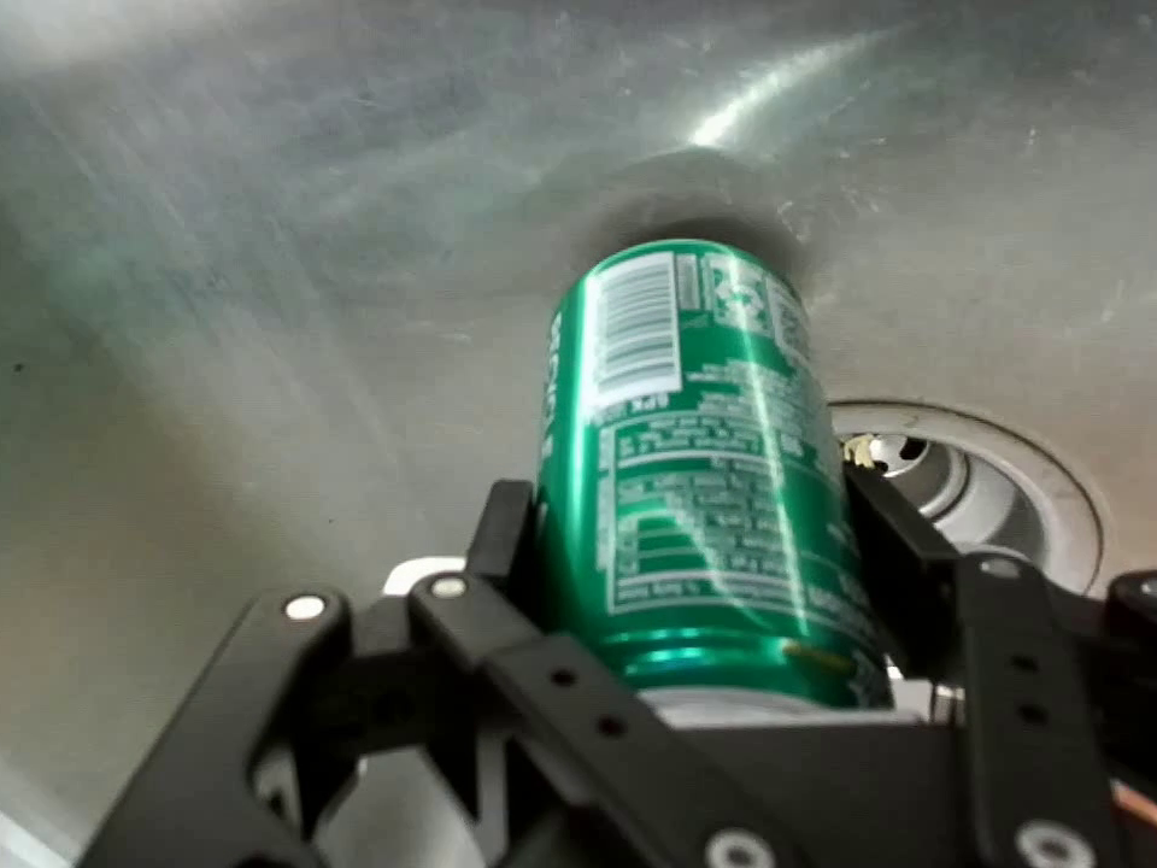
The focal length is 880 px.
narrower than 3 inches, the green soda can? -> Yes
Looking at this photo, what's the depth of the green soda can? Roughly is fine. Spell it out. -> Six inches
